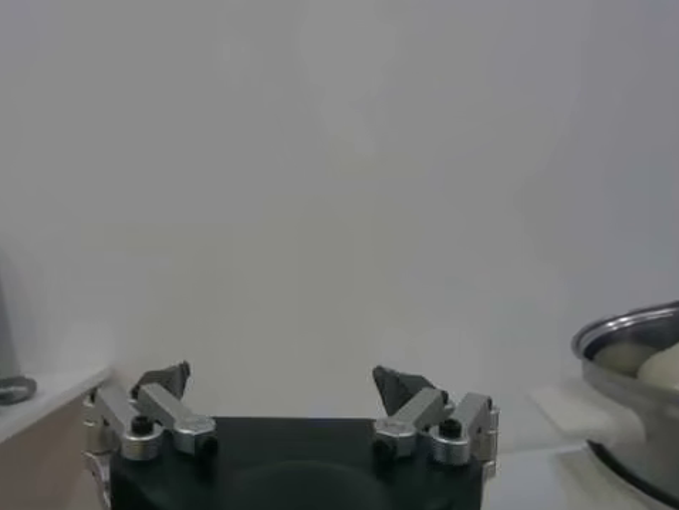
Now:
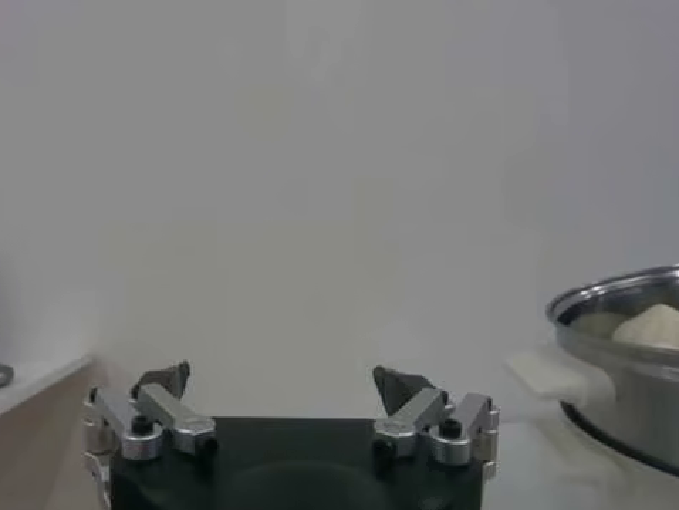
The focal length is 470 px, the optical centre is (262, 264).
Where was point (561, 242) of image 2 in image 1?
[585, 267]
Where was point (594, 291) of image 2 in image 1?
[621, 323]
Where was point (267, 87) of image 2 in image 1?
[290, 108]
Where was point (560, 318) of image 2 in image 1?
[585, 352]
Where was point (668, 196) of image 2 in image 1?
out of view
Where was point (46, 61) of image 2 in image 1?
[74, 81]
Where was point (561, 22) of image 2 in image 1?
[587, 46]
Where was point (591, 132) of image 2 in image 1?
[617, 157]
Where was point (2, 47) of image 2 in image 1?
[32, 67]
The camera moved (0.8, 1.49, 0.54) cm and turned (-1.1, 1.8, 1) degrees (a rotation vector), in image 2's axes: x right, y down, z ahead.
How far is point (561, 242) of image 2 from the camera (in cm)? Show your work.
Same point in image 1: (585, 267)
Lens distortion: small
Without the rotation = (585, 267) rotated by (1.1, -1.8, -1) degrees = (564, 253)
Shift in y = 253 − 242 = 11 px
Pixels from centre = 253 − 264 = -11 px
Depth = (focal length × move down − pixels from centre × move ahead) / shift = (470 × 1.49 − (-11) × 0.54) / 11 = (700.3 − (-5.94)) / 11 = 706.24 / 11 = 64.2 cm
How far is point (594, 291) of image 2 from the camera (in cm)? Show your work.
Same point in image 1: (621, 323)
Lens distortion: small
Without the rotation = (621, 323) rotated by (1.1, -1.8, -1) degrees = (598, 307)
Shift in y = 307 − 291 = 16 px
Pixels from centre = 307 − 264 = 43 px
Depth = (focal length × move down − pixels from centre × move ahead) / shift = (470 × 1.49 − 43 × 0.54) / 16 = (700.3 − 23.22) / 16 = 677.08 / 16 = 42.3 cm
